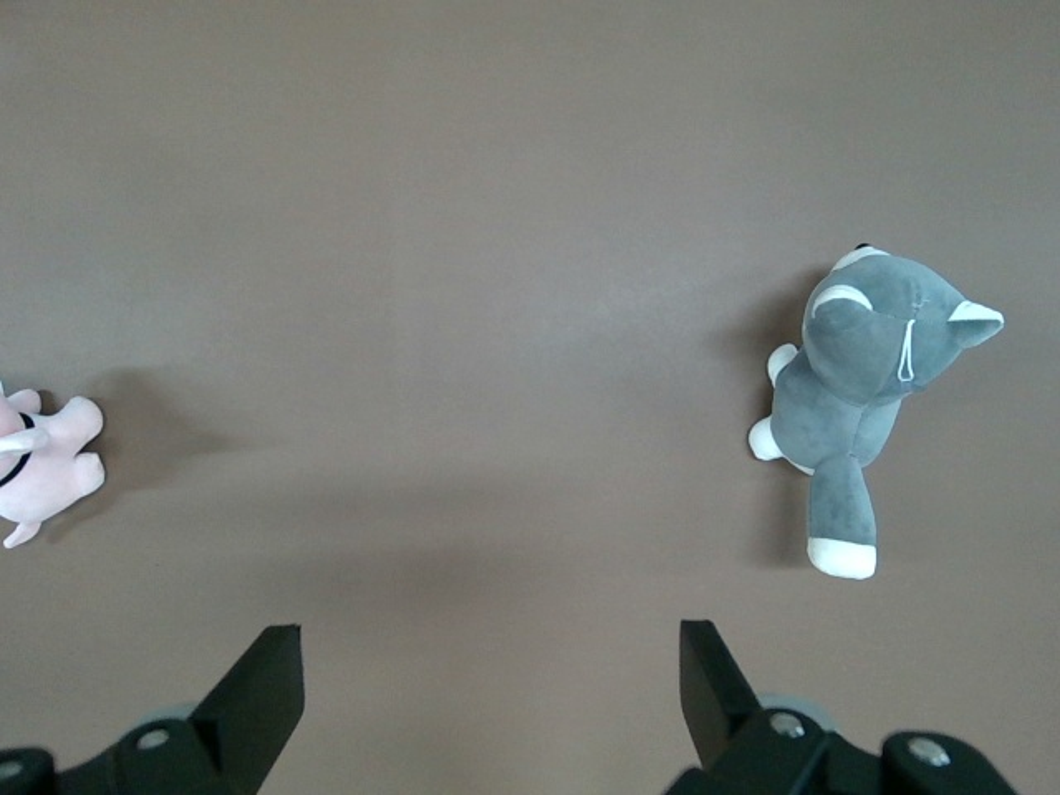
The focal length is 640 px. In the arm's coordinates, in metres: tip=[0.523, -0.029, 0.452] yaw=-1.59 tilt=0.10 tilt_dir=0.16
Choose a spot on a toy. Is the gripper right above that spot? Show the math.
Toy: pixel (885, 323)
Going straight down, the gripper lands at: (527, 454)
Offset right in the picture ≈ 0.267 m
Offset up in the picture ≈ 0.106 m
Picture right, in the arm's axes = (cos(yaw), sin(yaw)) = (cos(-1.59), sin(-1.59)) = (-0.019, -1.000)
Picture up, in the arm's axes = (-sin(yaw), cos(yaw)) = (1.000, -0.019)
Move = offset right × picture right + offset up × picture up = 0.267 × (-0.019, -1.000) + 0.106 × (1.000, -0.019) = (0.101, -0.269) m
New position = tip + move = (0.523, -0.029) + (0.101, -0.269) = (0.624, -0.298) m
Distance to move = √(0.101² + (-0.269)²) = 0.287 m
Lined up (within 0.02 m)? 0.287 ≥ 0.02, so no
